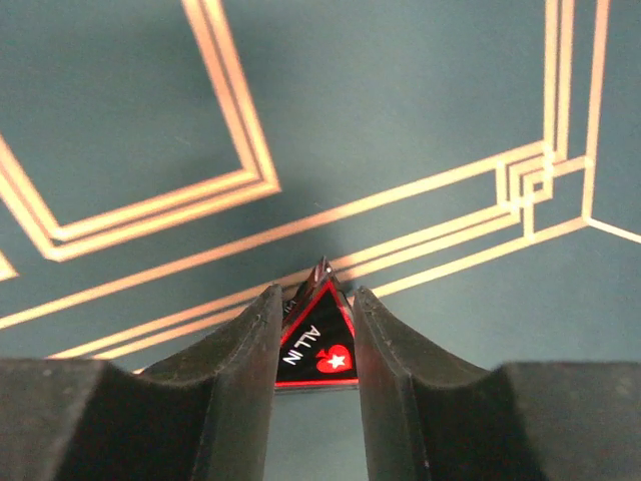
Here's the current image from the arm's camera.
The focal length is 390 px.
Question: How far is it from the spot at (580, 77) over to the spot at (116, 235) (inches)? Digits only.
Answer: 7

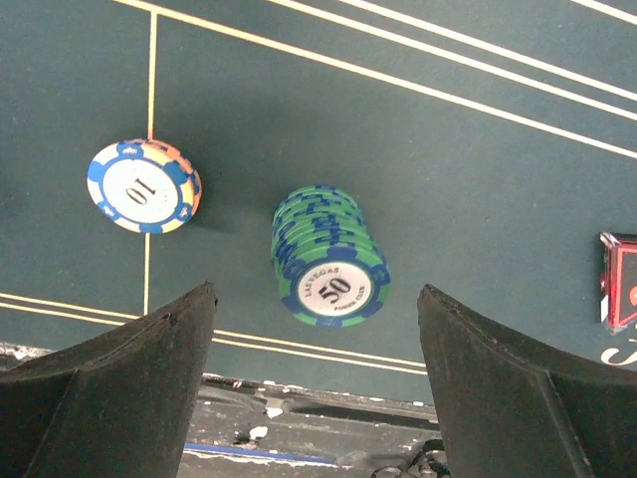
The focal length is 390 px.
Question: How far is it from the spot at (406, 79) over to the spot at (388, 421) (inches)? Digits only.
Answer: 10

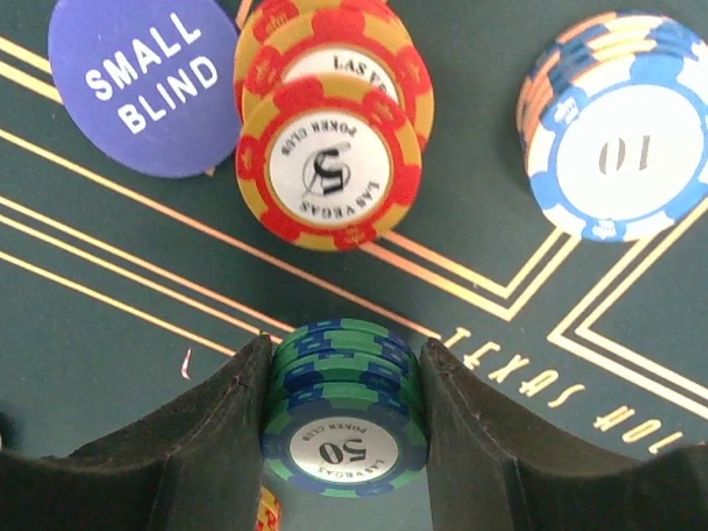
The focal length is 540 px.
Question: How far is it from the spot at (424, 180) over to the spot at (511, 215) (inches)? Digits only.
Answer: 1

